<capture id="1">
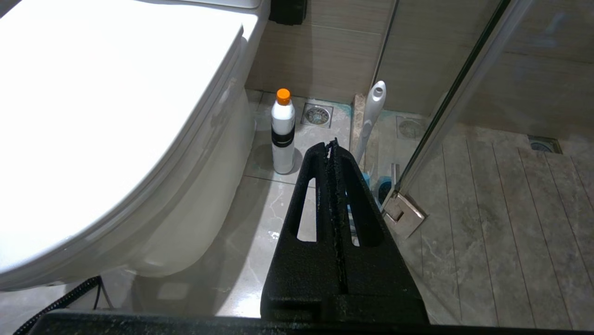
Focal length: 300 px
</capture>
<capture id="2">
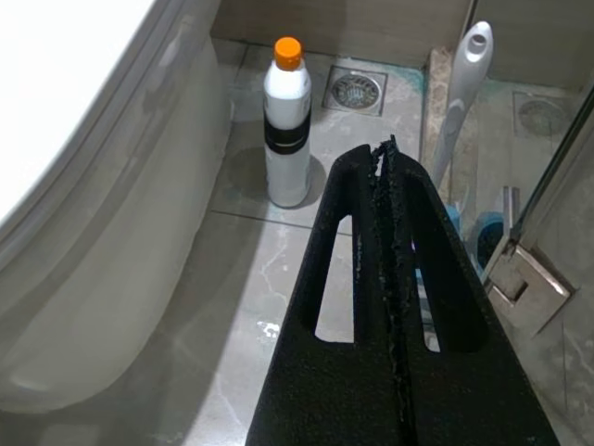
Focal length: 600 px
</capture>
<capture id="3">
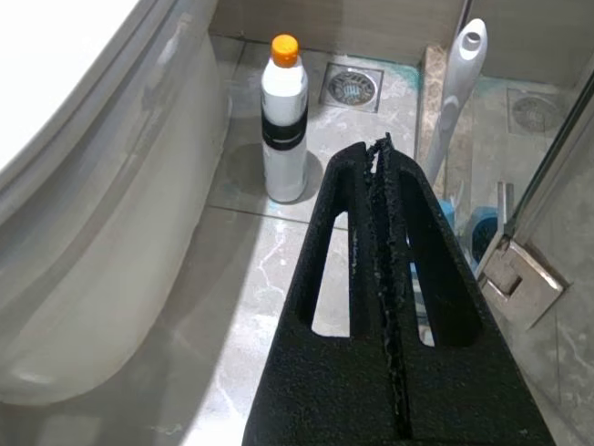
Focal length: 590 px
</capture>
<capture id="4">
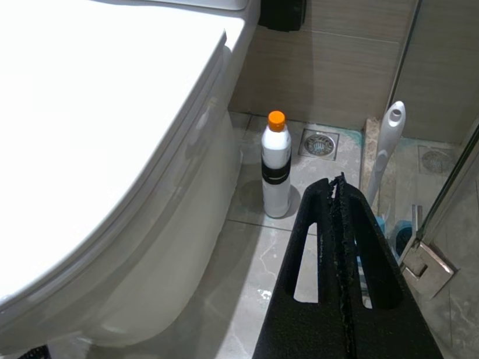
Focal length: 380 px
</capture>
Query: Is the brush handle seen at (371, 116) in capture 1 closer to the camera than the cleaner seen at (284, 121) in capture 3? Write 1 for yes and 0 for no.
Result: 1
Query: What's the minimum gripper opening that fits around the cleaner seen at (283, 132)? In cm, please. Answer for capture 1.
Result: 5.9
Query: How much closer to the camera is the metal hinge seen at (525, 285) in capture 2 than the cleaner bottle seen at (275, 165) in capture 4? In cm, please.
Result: 23.8
